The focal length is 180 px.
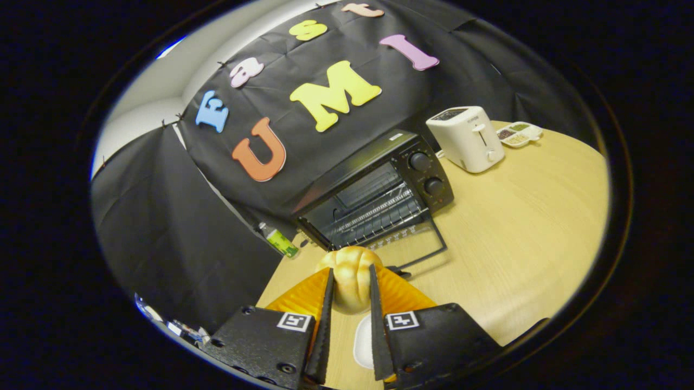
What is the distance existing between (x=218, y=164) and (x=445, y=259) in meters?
1.09

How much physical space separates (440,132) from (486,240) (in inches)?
12.66

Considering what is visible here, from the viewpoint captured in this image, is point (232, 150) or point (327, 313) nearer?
point (327, 313)

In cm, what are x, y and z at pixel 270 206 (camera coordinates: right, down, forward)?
(-41.2, 2.2, 83.2)

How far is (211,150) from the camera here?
29.29 inches

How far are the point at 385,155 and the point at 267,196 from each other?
70.9cm

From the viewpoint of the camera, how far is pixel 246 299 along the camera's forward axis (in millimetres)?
626

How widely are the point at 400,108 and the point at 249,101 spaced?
74.0cm

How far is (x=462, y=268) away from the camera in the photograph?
204 mm

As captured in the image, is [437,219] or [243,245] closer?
[437,219]

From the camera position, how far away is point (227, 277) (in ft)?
2.03

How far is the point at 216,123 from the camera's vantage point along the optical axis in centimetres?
69.7

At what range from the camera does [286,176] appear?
75.9 centimetres

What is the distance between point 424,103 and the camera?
0.56 meters

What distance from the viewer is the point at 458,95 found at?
1.720ft

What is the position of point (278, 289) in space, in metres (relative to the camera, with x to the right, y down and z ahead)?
(-0.233, 0.318, 0.464)

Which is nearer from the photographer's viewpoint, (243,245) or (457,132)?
(457,132)
